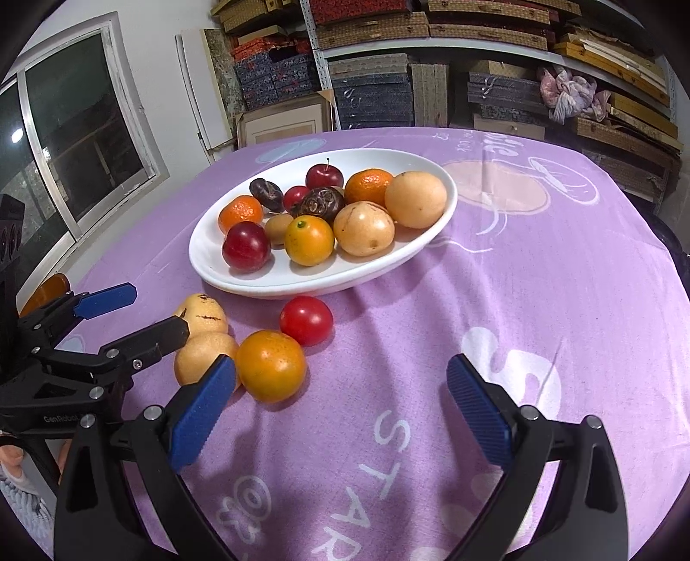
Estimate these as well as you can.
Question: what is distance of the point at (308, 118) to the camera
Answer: 45.5 in

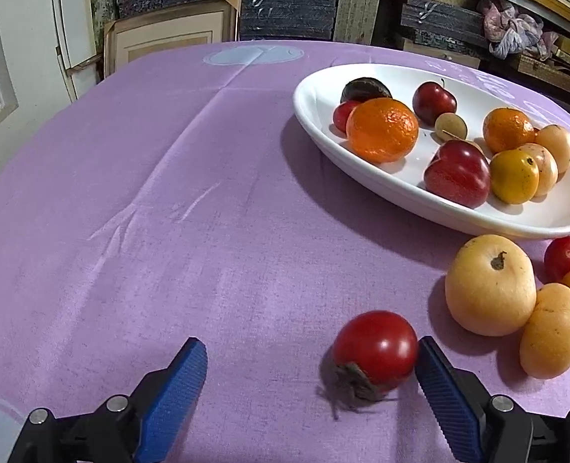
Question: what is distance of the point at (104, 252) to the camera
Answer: 6.3 in

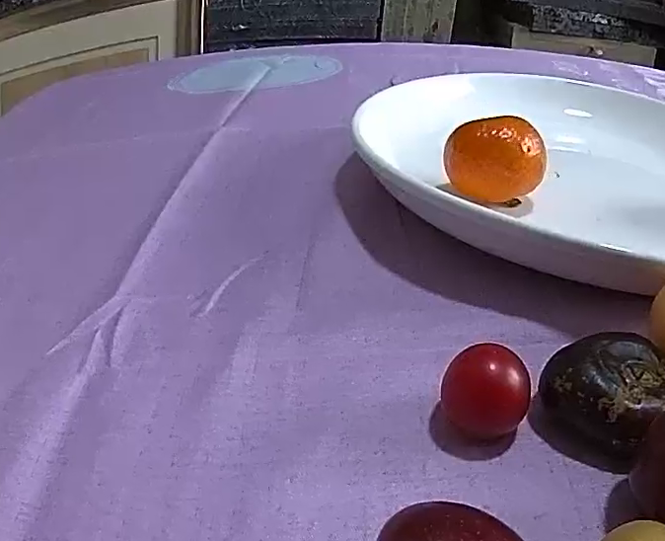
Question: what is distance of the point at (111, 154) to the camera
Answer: 15.7 in

